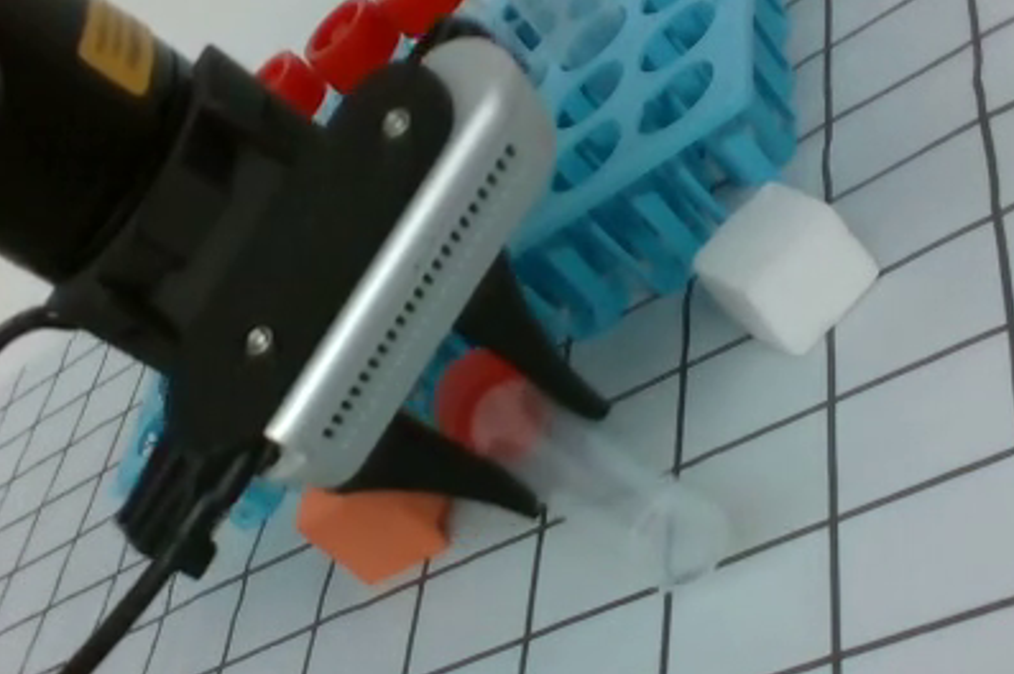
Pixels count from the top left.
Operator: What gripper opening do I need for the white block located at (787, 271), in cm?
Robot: 4.0 cm or so.
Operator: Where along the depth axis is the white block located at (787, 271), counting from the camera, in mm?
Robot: 392 mm, roughly.
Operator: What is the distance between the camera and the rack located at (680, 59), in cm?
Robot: It's roughly 43.7 cm from the lens.
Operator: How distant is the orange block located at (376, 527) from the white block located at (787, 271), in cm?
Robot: Approximately 14.2 cm.
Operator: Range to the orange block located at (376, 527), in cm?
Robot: That's 45.5 cm.
